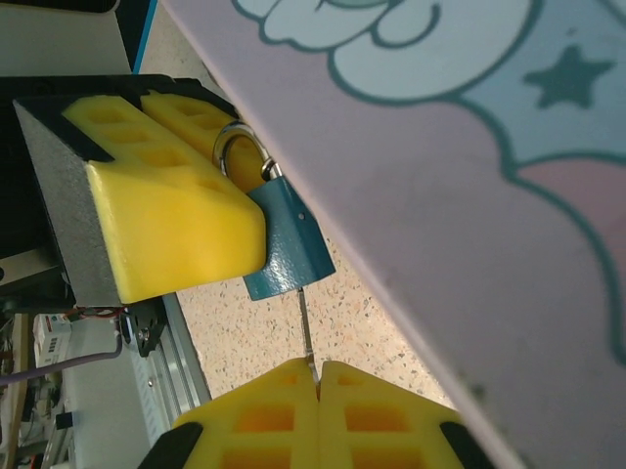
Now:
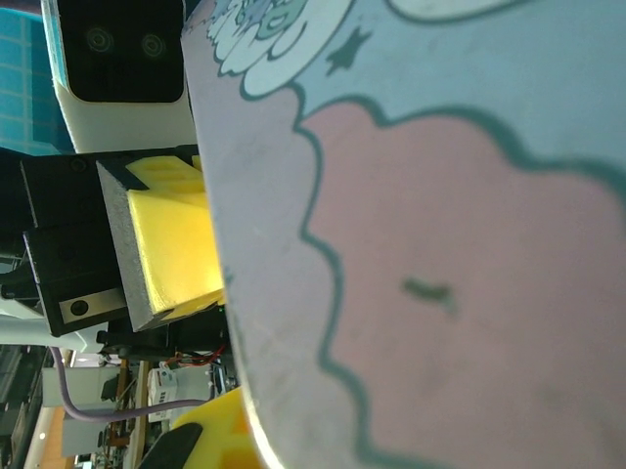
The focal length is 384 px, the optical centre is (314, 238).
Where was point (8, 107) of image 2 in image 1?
out of view
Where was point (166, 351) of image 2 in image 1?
[65, 303]
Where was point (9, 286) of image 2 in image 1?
out of view
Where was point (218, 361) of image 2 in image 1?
[126, 310]
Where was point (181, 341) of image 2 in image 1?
hidden
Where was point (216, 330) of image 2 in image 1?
hidden
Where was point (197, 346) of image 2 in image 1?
hidden
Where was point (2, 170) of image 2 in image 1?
out of view
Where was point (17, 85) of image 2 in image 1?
out of view
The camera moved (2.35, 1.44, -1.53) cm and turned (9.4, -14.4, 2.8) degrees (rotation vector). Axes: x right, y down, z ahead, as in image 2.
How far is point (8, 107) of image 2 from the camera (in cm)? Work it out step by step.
Match in image 1: out of view, so can't triangulate
Depth by eye ≈ 56.8 cm
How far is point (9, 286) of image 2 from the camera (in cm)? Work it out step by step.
Match in image 1: out of view, so can't triangulate
Depth by eye ≈ 24.8 cm
